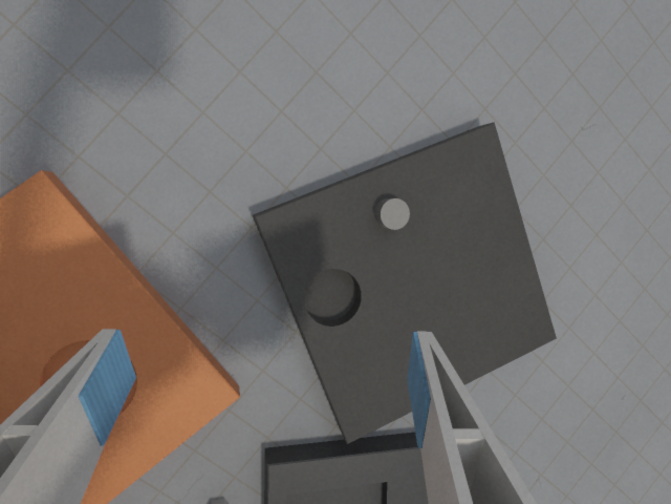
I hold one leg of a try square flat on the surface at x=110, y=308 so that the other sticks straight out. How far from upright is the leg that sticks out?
about 0°

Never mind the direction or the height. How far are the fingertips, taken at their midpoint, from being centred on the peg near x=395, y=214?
about 63 millimetres

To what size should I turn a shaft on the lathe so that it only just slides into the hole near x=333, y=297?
about 23 millimetres

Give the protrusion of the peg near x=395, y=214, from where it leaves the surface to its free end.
about 7 millimetres

